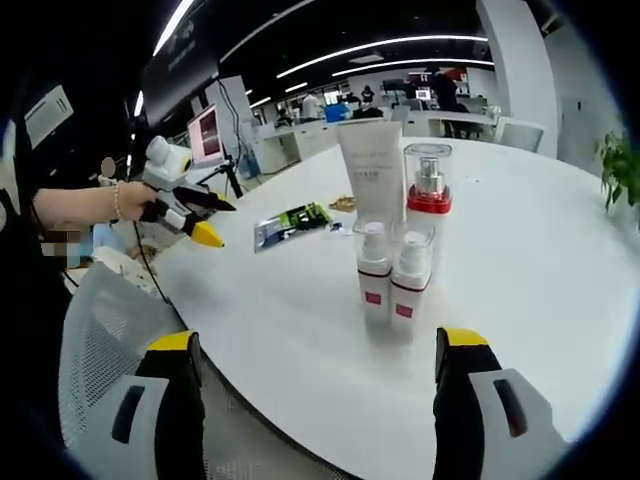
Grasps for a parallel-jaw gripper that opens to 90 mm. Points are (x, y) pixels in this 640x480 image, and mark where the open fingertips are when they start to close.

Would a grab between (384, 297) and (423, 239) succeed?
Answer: Yes

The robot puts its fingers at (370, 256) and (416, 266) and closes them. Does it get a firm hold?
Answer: No

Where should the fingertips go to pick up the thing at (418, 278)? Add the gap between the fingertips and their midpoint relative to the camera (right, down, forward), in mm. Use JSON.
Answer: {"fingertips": [[346, 250], [445, 273]], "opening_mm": 87, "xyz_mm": [59, 17, 158]}

